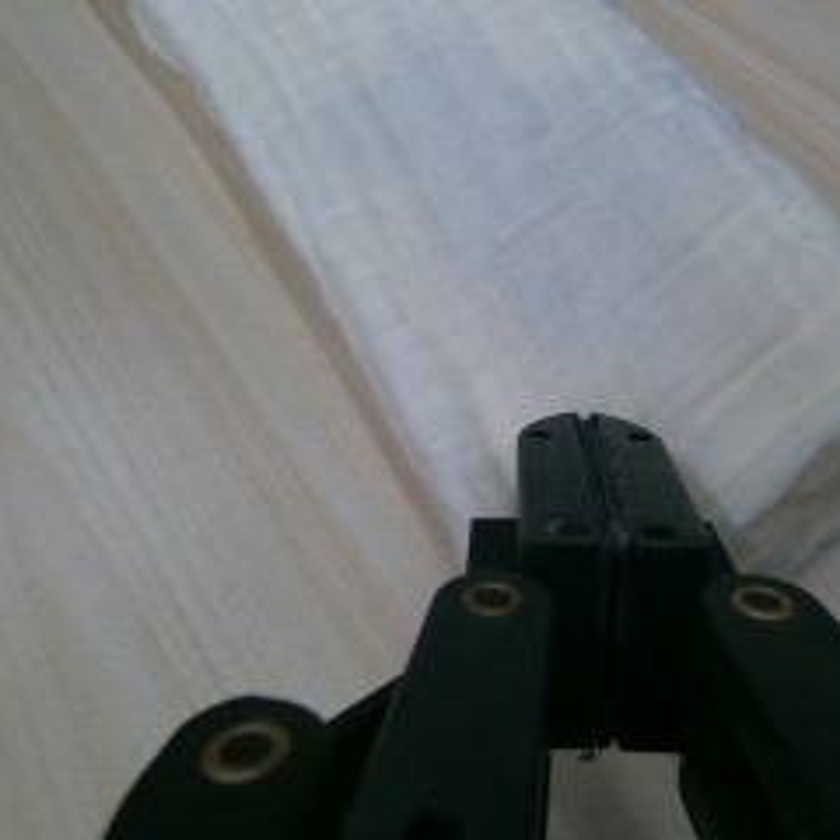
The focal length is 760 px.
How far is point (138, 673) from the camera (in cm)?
11.6
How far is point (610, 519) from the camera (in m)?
0.080
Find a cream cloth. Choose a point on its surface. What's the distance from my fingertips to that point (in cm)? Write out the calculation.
Where the fingertips would meet: at (566, 464), depth ≈ 11.2 cm
Cream cloth: at (572, 250), depth ≈ 12.0 cm
Forward = object depth − fingertip depth = 12.0 − 11.2 = 0.8 cm
Right of the fingertips ≈ 0.2 cm
Down from the fingertips ≈ -3.3 cm
Total distance = √(forward² + right² + down²) = √(0.8² + 0.2² + (-3.3)²) = 3.4 cm
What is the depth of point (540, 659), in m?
0.062
